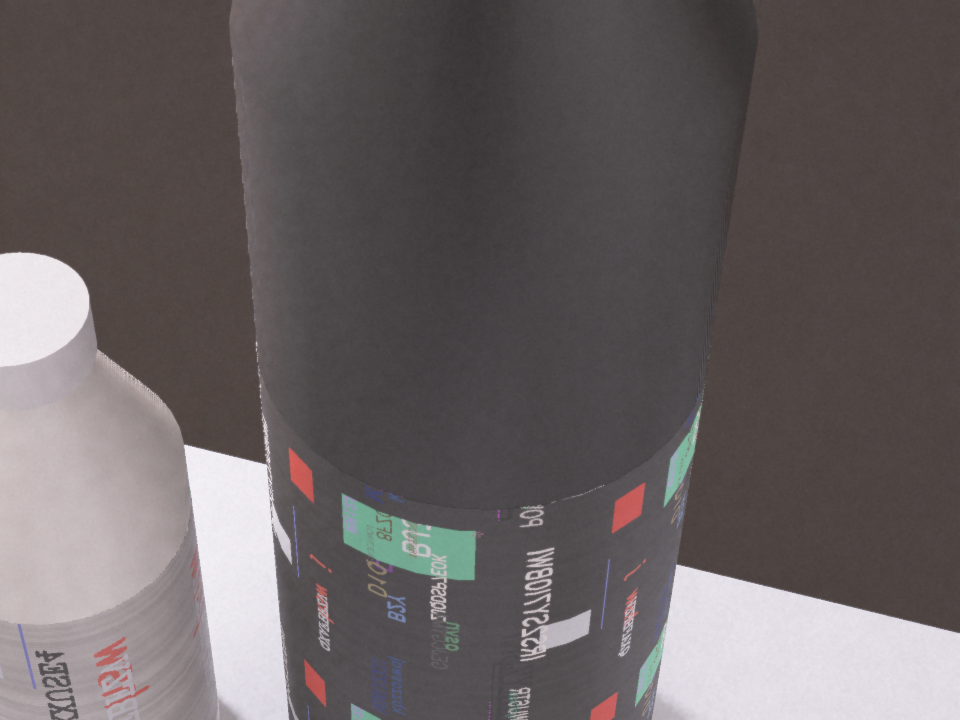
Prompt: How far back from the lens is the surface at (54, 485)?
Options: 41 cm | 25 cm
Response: 41 cm

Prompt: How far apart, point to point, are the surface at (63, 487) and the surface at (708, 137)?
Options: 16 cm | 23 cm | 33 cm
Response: 16 cm

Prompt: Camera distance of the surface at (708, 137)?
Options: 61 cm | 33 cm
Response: 33 cm

